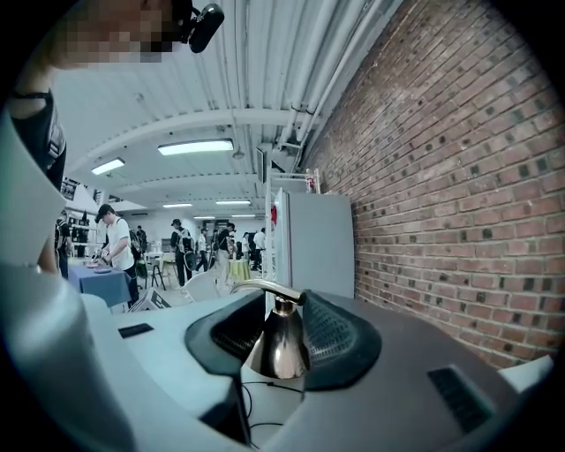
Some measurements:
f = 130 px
Query: is the spot at (x=198, y=128) behind the spot at (x=180, y=296) depth-wise
Result: Nope
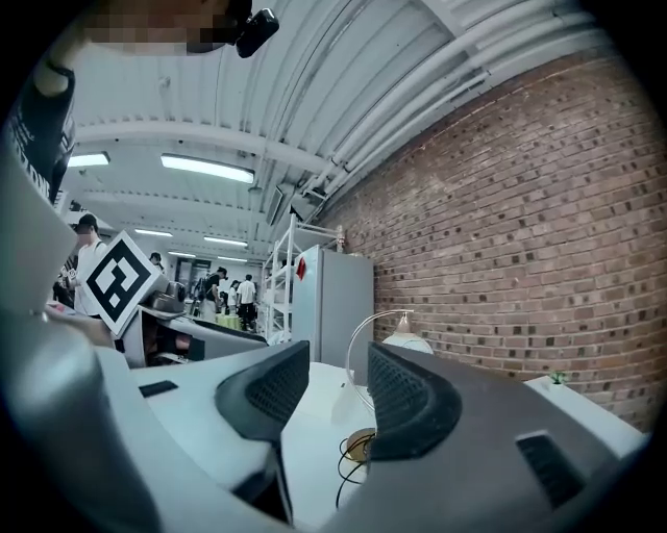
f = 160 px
Query: is the spot at (x=229, y=203) behind the spot at (x=331, y=199) depth-wise
Result: Yep
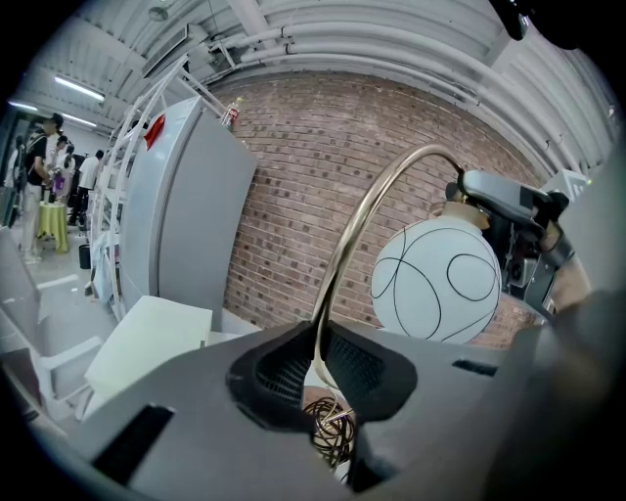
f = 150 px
Query: is the spot at (x=239, y=284) behind the spot at (x=361, y=160) depth-wise
Result: Yep
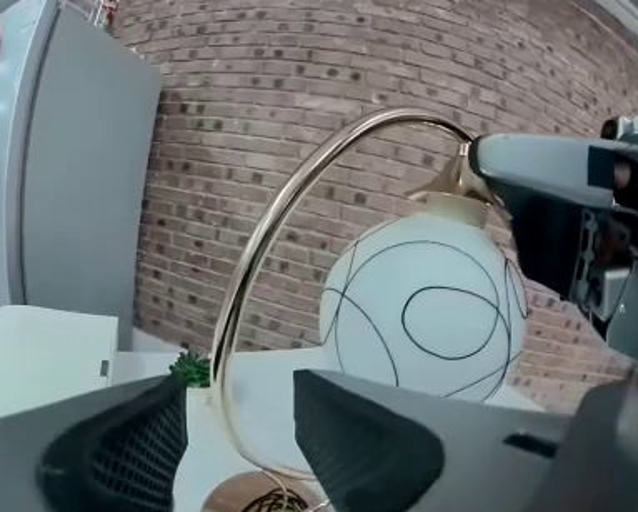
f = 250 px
Query: is the spot at (x=132, y=72) behind the spot at (x=32, y=327) depth-wise
Result: Yep
